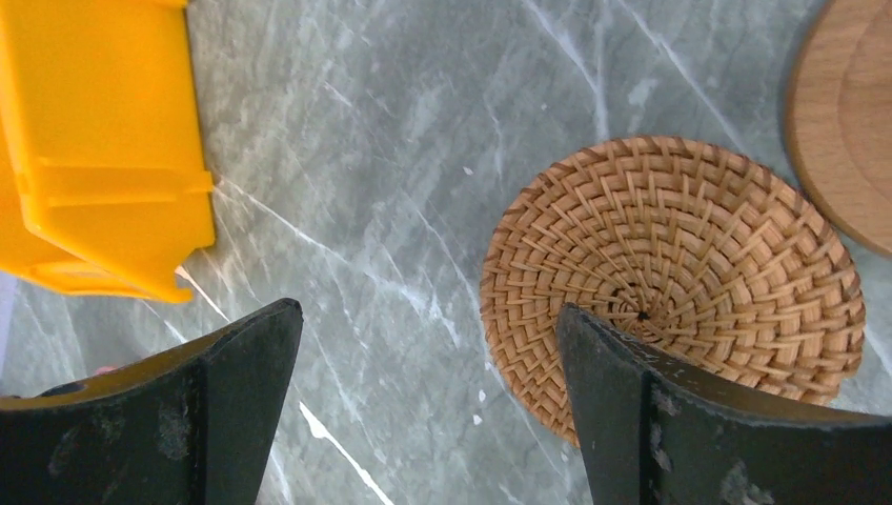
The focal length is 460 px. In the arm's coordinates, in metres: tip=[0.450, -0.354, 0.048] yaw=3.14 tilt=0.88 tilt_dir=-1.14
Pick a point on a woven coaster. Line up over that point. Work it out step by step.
Woven coaster: pixel (657, 231)
Where the gripper would land: (463, 293)
Gap right in the image: about 0.067 m
Gap up in the image: about 0.026 m
Image right, in the arm's axes = (cos(yaw), sin(yaw)) = (cos(3.14), sin(3.14)) = (-1.000, 0.002)
Image up, in the arm's axes = (-sin(yaw), cos(yaw)) = (-0.002, -1.000)
Move = gap right * image right + gap up * image up = 0.067 * (-1.000, 0.002) + 0.026 * (-0.002, -1.000) = (-0.067, -0.026) m
Goal = tip + move = (0.450, -0.354) + (-0.067, -0.026) = (0.383, -0.380) m
Distance to move = sqrt((-0.067)^2 + (-0.026)^2) = 0.072 m
Lined up already (within 0.02 m)? 0.072 >= 0.02, so no
